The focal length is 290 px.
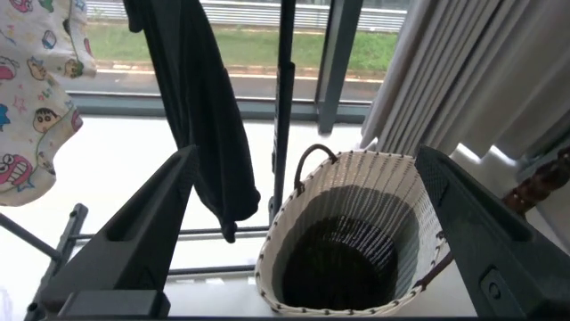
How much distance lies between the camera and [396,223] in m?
0.891

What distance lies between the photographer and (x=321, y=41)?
1.306 meters

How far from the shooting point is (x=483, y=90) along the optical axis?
2.151ft

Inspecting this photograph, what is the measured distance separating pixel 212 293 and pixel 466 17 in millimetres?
1025

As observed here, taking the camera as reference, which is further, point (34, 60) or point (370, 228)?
point (370, 228)

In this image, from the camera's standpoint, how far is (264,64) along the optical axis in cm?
140.8

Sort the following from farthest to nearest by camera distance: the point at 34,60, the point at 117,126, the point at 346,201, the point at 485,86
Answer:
the point at 117,126, the point at 346,201, the point at 485,86, the point at 34,60

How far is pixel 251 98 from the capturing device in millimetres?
1540

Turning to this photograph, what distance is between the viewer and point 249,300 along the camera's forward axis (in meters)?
0.926

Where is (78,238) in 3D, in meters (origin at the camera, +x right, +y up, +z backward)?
(-0.718, -0.275, -0.987)

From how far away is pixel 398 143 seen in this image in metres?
0.883

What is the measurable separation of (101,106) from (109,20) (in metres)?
0.418

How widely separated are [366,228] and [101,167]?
109.0 cm

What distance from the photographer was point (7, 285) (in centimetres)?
86.5

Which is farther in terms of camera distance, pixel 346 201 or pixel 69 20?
pixel 346 201

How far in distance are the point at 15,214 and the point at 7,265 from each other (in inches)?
7.74

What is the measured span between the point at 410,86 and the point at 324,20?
0.647m

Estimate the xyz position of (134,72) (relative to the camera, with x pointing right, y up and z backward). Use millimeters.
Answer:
(-735, 428, -1401)

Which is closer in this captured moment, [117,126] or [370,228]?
[370,228]

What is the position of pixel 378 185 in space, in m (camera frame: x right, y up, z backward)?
(0.278, -0.076, -0.843)

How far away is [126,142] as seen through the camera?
51.41 inches

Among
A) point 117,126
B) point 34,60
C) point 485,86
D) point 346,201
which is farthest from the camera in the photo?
point 117,126

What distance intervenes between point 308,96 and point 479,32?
38.21 inches
